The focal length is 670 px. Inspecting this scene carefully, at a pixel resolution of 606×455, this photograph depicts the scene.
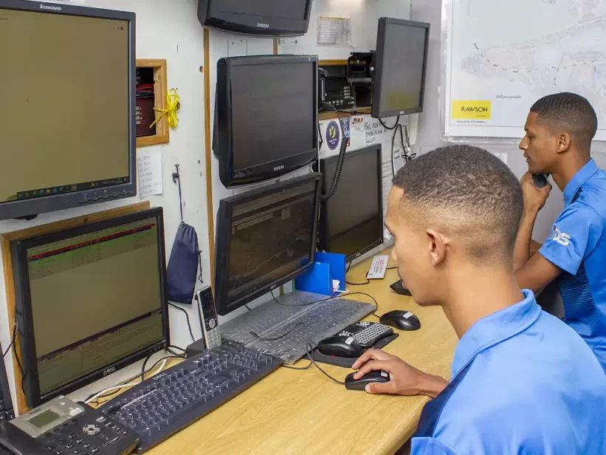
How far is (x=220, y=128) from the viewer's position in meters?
1.83

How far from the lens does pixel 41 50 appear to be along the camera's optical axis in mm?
1339

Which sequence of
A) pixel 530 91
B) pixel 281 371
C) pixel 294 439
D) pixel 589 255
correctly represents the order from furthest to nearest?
pixel 530 91
pixel 589 255
pixel 281 371
pixel 294 439

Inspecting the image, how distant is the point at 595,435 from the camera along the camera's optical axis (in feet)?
3.65

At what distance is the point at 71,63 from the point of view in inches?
55.3

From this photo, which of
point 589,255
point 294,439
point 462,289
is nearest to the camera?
point 462,289

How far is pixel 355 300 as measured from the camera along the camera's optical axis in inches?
94.1

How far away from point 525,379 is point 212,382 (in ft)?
2.98

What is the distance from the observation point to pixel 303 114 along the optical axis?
216 cm

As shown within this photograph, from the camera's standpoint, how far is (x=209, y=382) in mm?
1706

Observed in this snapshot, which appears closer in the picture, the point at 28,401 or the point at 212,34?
the point at 28,401

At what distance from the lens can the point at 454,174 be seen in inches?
46.5

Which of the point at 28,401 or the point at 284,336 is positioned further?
the point at 284,336

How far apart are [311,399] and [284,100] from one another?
2.92 feet

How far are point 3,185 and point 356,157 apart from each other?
1446 mm

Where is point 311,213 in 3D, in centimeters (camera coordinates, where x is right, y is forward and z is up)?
(3, 226, 5)

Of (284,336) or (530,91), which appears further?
(530,91)

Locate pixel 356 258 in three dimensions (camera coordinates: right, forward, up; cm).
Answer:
(20, 258, -12)

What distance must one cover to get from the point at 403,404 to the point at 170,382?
1.92 ft

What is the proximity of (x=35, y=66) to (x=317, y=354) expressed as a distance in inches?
42.5

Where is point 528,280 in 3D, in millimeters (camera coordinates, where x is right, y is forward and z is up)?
(748, 2220, -175)

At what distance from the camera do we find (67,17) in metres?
1.37

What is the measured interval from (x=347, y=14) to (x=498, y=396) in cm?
195
